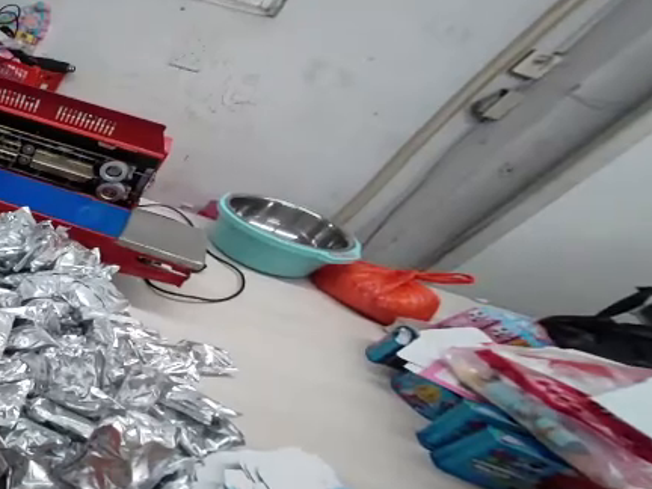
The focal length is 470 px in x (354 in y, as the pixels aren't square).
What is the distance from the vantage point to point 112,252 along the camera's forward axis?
2.276 feet

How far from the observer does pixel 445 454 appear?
0.823 meters

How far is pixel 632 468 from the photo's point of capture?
730 mm

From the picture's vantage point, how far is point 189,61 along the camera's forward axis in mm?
1932

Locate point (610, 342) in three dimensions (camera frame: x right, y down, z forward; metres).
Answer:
(0.458, 0.247, 1.335)

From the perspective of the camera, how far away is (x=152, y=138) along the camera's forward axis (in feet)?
2.566

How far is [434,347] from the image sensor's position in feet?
3.277

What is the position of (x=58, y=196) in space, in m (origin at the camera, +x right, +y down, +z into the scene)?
(-0.399, -0.120, 0.743)

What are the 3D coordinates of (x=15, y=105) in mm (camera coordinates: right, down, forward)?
(-463, -335, 703)

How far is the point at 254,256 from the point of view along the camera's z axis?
114.5 cm

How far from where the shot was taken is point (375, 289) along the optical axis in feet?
3.791

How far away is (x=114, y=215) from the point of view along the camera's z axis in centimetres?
75.9
